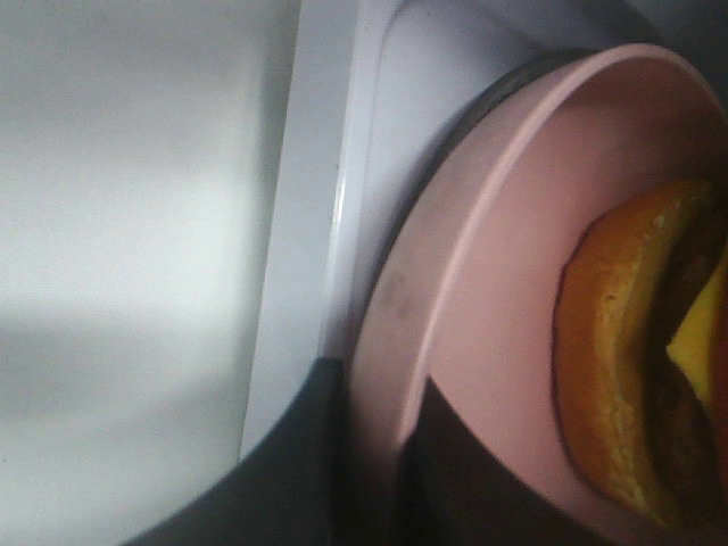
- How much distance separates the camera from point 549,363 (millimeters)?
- 178 millimeters
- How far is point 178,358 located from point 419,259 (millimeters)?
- 79 millimeters
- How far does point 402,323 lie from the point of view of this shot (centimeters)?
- 9.9 centimeters
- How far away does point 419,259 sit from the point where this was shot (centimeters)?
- 10.4 centimeters
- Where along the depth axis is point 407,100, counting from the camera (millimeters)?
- 145 millimeters
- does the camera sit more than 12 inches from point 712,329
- no
